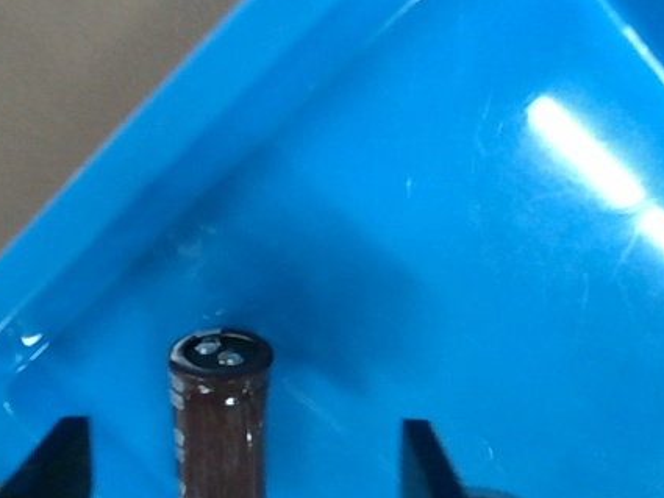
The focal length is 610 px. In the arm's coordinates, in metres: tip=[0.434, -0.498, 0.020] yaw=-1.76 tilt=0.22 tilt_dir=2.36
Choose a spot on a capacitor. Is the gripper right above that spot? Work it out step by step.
Capacitor: pixel (219, 445)
Going straight down, the gripper lands at: (245, 458)
Gap right in the image ≈ -0.006 m
Gap up in the image ≈ 0.005 m
Image right, in the arm's axes = (cos(yaw), sin(yaw)) = (cos(-1.76), sin(-1.76)) = (-0.188, -0.982)
Image up, in the arm's axes = (-sin(yaw), cos(yaw)) = (0.982, -0.188)
Move = gap right · image right + gap up · image up = -0.006 · (-0.188, -0.982) + 0.005 · (0.982, -0.188) = (0.006, 0.005) m
New position = tip + move = (0.434, -0.498) + (0.006, 0.005) = (0.440, -0.493) m
Length of the move = √(0.006² + 0.005²) = 0.008 m
Lined up (within 0.02 m)? 0.008 < 0.02, so yes
